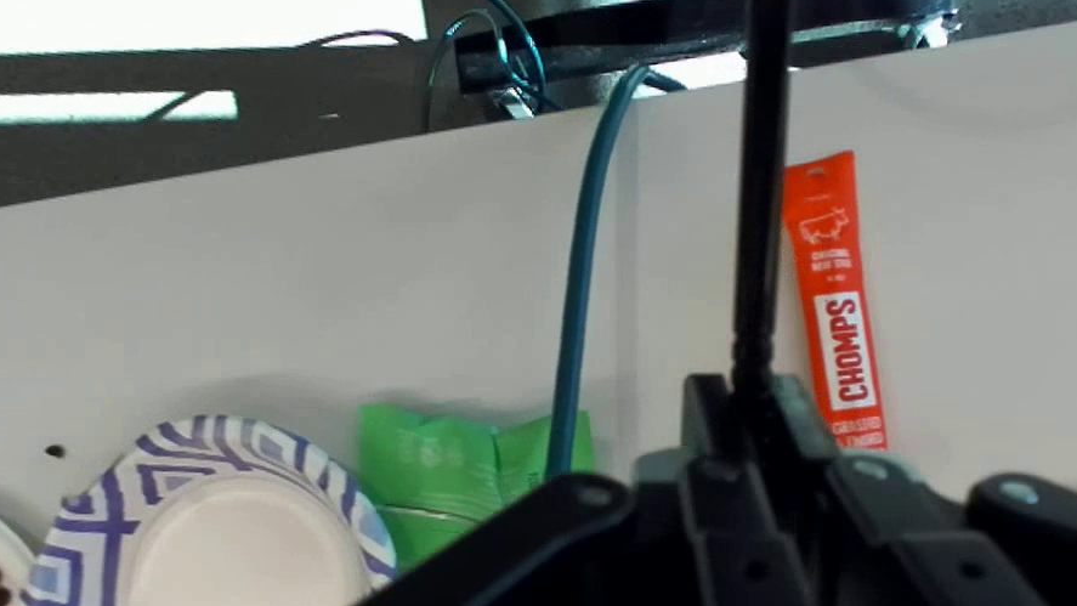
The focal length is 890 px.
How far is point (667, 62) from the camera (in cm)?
115.7
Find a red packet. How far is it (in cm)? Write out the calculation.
Pixel: (821, 182)
Endpoints: (802, 307), (866, 300)
Apparent span = √((866 − 802)² + (307 − 300)²) = 64 px
Physical span ≈ 2.6 cm
Distance from the camera = focal length × physical span ÷ apparent span = 890 × 2.6 ÷ 64 = 36.2 cm
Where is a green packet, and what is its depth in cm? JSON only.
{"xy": [449, 468], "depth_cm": 35.2}
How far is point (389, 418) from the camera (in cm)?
35.7
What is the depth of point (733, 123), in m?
0.37
